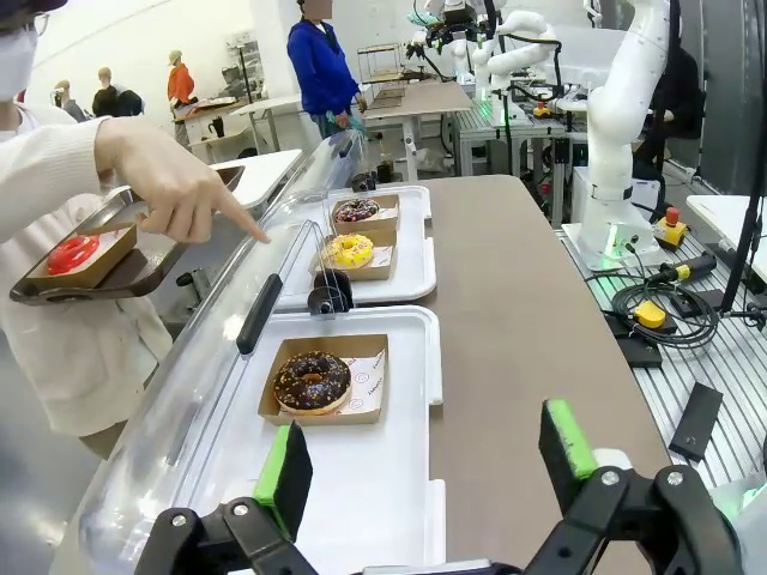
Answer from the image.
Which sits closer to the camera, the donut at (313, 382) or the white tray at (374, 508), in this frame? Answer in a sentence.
Of the two, the donut at (313, 382) and the white tray at (374, 508), the one nearest the camera is the white tray.
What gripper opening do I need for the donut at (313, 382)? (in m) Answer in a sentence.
To fit around the donut at (313, 382), the fingers should spread 0.091 m.
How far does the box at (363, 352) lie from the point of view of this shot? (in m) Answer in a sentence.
From where the picture was taken, the box at (363, 352) is about 0.559 m away.
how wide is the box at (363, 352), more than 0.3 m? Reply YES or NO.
NO.
